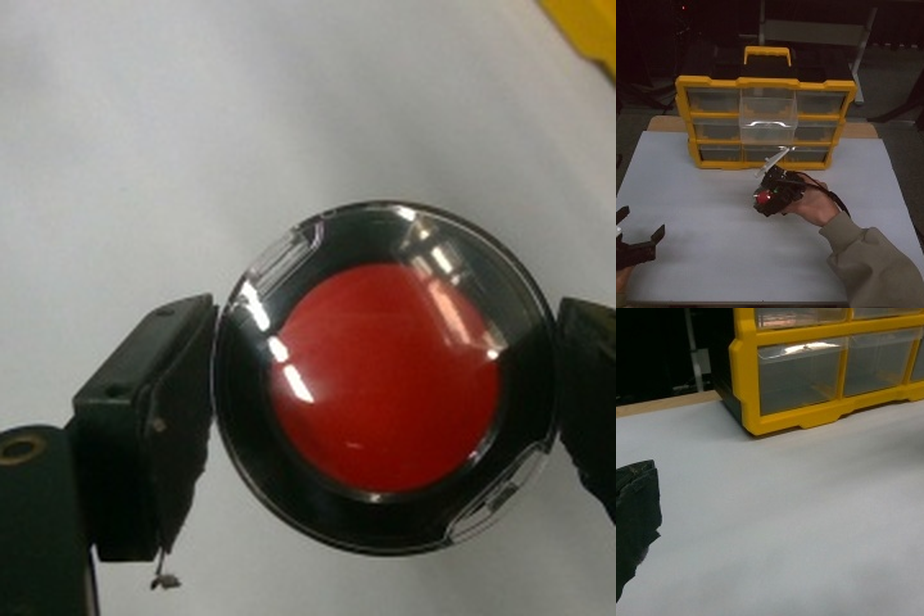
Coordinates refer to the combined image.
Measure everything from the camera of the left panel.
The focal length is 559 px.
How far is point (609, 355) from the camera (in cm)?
7.9
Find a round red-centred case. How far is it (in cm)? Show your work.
Location: (389, 378)
Edges: (383, 204), (383, 553)
Apparent span = 553 - 204 = 349 px
Actual span ≈ 5.4 cm
Distance = focal length × actual span / apparent span = 559 × 5.4 / 349 = 8.6 cm
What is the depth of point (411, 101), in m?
0.229
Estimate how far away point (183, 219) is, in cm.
21.8
